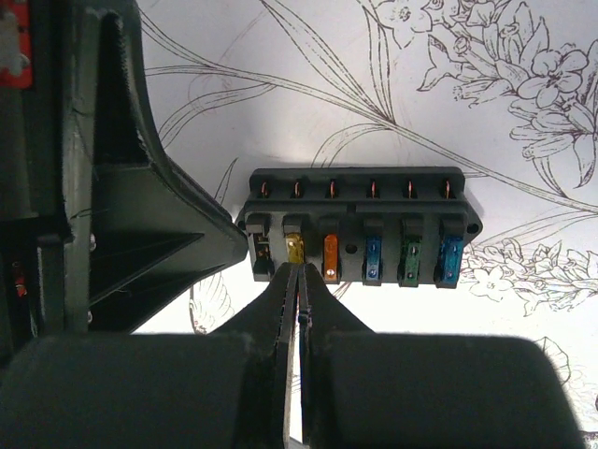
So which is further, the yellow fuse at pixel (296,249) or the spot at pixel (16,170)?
The yellow fuse at pixel (296,249)
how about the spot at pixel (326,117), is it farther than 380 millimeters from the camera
No
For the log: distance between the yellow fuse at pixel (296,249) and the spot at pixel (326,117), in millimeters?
58 millimeters
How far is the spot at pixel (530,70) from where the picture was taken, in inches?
5.5 inches
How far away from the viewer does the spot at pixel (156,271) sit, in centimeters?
13.1 centimeters
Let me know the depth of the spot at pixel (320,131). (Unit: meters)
0.161 meters
